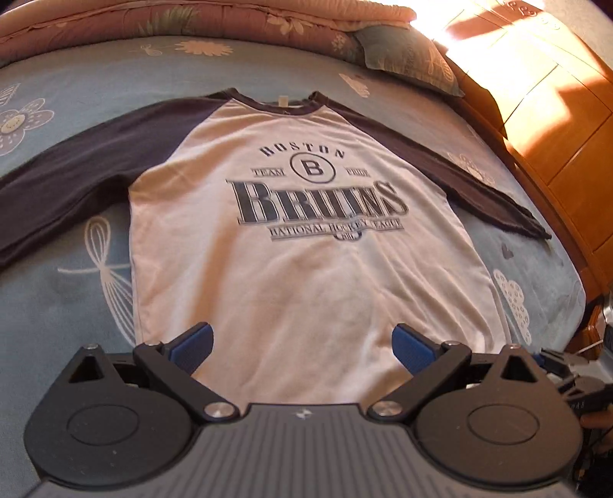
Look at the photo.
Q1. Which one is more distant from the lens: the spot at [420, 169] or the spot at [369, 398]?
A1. The spot at [420, 169].

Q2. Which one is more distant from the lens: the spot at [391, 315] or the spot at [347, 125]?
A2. The spot at [347, 125].

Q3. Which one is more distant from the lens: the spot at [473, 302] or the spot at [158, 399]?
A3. The spot at [473, 302].

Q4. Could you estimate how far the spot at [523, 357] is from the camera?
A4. 6.8 centimeters.

